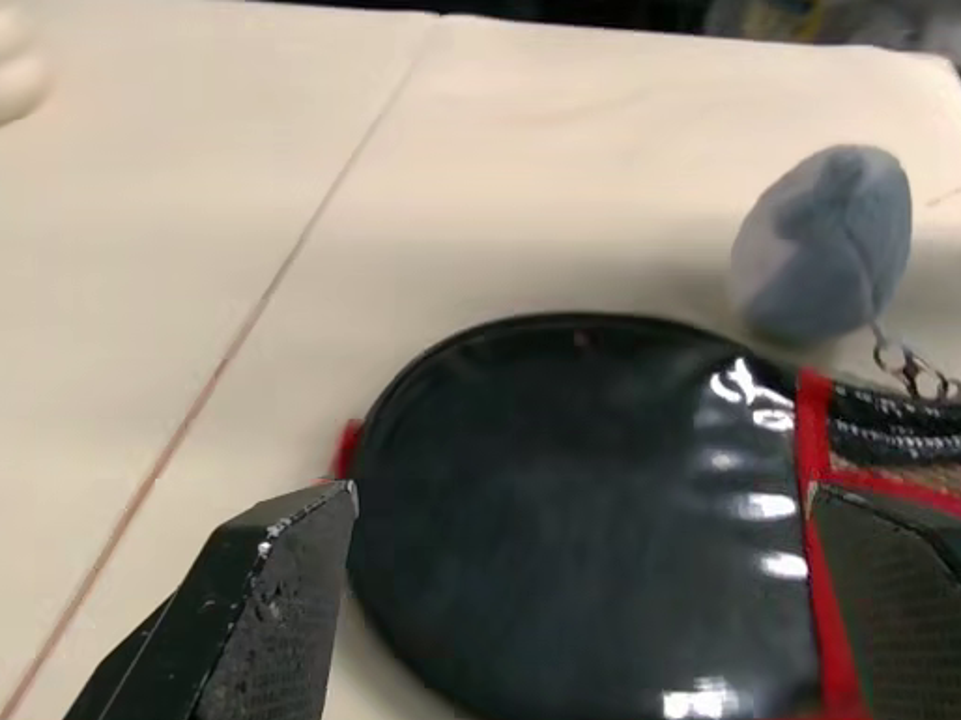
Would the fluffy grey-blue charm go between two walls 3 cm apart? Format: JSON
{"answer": false}
